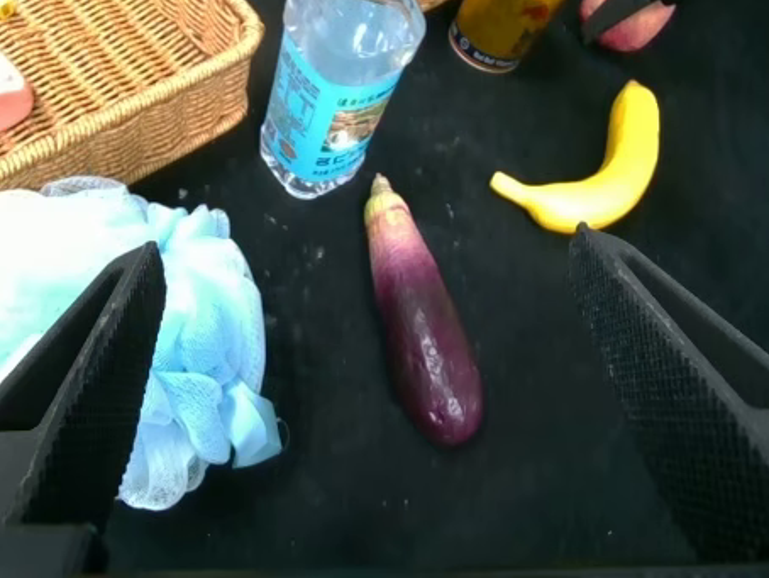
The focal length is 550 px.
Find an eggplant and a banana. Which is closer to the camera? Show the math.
Eggplant: pixel (436, 372), depth ≈ 28.3 cm
Banana: pixel (597, 199), depth ≈ 37.2 cm
Depths: 28.3 < 37.2
Closer: eggplant
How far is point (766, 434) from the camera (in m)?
0.071
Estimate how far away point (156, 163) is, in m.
0.330
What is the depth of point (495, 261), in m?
0.362
